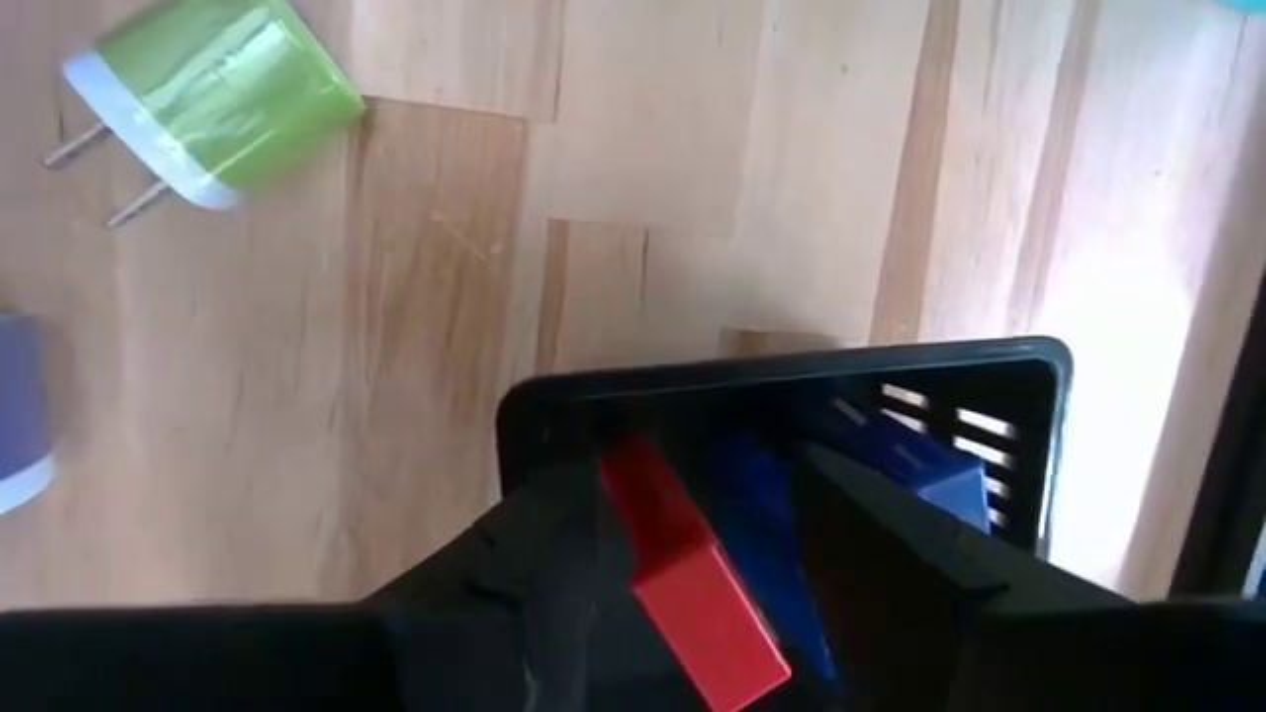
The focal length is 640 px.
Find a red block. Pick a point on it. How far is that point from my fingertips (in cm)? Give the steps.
Where the fingertips would meet: at (707, 465), depth ≈ 10.9 cm
Red block: at (687, 586), depth ≈ 10.5 cm
Forward = object depth - fingertip depth = 10.5 - 10.9 = -0.4 cm
Right of the fingertips ≈ -0.4 cm
Down from the fingertips ≈ 1.9 cm
Straight-line distance = sqrt(forward^2 + right^2 + down^2) = sqrt((-0.4)^2 + (-0.4)^2 + 1.9^2) = 2.0 cm
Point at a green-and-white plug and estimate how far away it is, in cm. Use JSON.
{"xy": [208, 82], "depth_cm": 10.4}
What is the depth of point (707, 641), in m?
0.108
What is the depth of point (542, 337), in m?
0.156
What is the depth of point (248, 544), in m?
0.150
